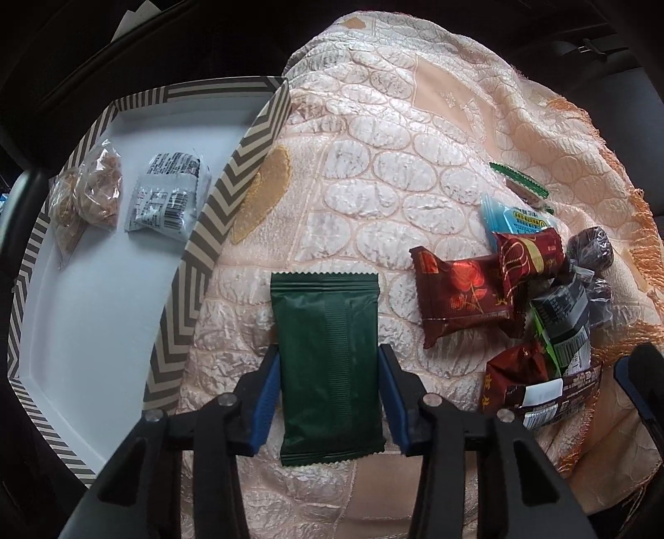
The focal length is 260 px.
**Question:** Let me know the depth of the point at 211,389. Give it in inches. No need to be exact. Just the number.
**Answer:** 5

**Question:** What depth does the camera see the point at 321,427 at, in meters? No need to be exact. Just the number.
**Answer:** 0.10

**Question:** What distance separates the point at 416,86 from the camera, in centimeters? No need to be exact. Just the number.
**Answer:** 20

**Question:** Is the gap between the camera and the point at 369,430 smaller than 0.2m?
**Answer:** Yep

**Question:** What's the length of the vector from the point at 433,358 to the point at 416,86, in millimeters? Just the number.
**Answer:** 261

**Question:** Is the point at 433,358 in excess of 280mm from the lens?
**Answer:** Nope

